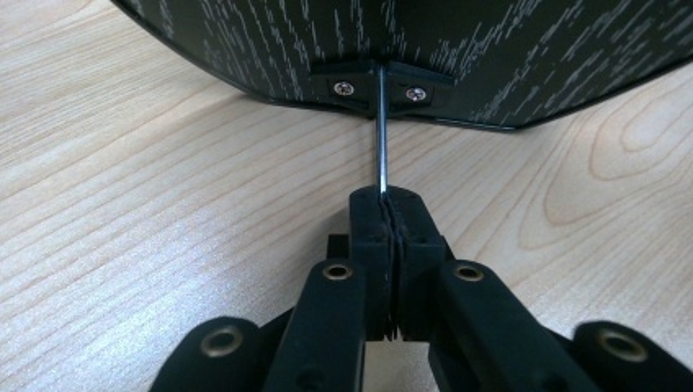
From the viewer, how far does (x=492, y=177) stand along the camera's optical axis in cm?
12.8

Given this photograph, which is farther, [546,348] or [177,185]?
[177,185]

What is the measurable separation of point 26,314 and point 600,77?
0.176m

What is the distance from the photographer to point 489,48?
0.315ft

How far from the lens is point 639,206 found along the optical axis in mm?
123

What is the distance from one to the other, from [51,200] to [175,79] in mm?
66

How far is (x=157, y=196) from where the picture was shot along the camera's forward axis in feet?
0.390

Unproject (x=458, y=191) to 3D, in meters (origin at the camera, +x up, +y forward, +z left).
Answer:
(0.002, 0.124, -0.039)

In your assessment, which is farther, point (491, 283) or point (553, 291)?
point (553, 291)

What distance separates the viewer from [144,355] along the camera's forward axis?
0.307ft

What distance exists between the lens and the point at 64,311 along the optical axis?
0.324ft

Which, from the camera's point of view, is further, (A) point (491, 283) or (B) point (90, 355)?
(B) point (90, 355)

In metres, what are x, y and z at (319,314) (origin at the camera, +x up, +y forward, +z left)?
(-0.020, 0.060, 0.005)

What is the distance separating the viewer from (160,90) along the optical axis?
0.476 ft

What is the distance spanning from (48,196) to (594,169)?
0.193 meters

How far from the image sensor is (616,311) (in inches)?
4.09

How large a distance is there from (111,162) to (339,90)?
3.43 inches

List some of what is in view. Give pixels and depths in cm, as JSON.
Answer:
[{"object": "thin metal stem", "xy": [381, 129], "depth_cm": 10.2}]
